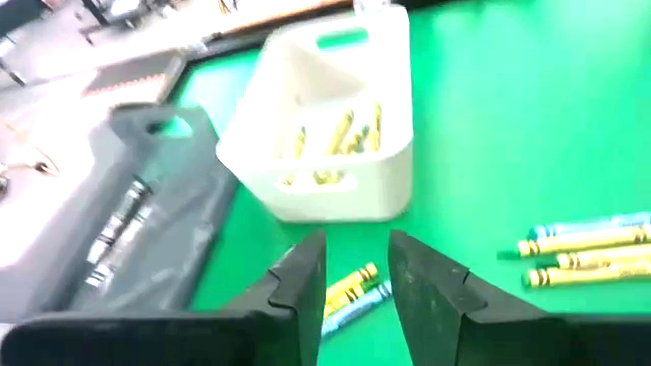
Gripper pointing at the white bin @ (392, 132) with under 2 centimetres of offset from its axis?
no

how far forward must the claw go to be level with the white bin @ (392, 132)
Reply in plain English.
Projected onto the approach axis, the distance from the fingertips to the white bin @ (392, 132) comes to 21.8 centimetres.

